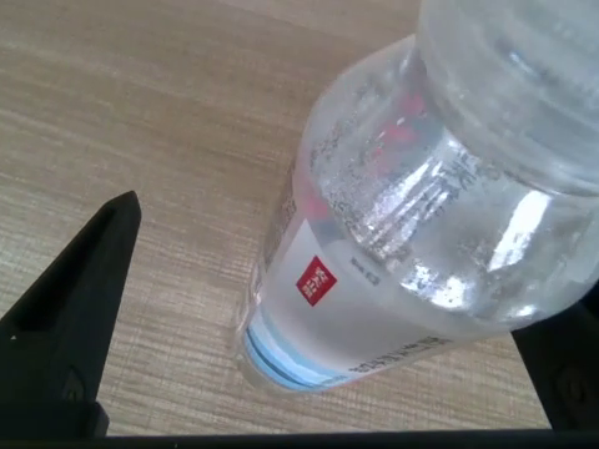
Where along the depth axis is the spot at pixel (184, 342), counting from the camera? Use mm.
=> Roughly 202 mm
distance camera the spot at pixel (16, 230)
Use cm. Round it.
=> Roughly 20 cm
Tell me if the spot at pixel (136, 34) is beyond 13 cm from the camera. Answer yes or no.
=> Yes
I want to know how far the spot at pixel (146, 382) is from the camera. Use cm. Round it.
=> Roughly 19 cm
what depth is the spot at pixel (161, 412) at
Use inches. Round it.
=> Roughly 7 in
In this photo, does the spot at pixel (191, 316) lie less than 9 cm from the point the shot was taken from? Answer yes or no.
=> No
